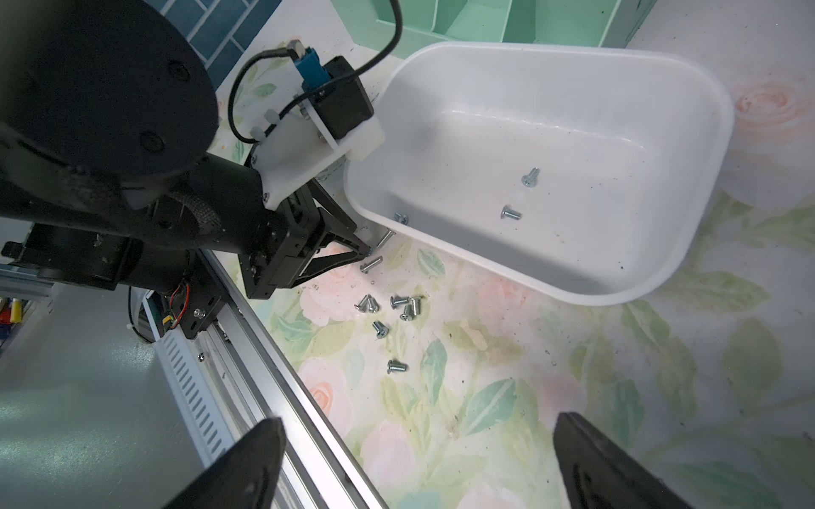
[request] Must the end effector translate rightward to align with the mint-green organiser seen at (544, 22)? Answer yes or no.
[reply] Yes.
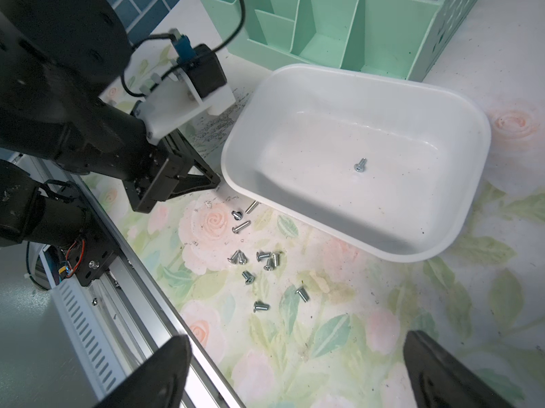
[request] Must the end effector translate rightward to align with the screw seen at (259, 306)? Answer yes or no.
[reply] No.
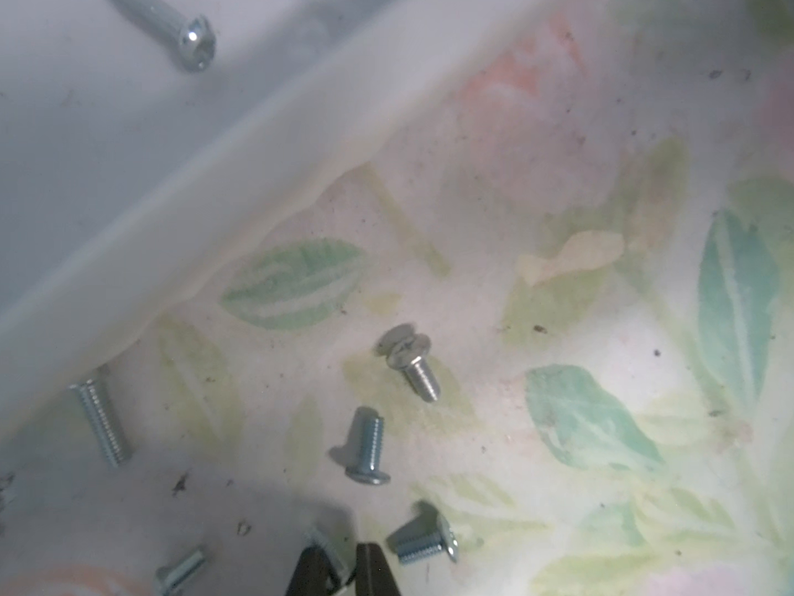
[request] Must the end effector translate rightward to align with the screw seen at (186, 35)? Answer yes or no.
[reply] No.
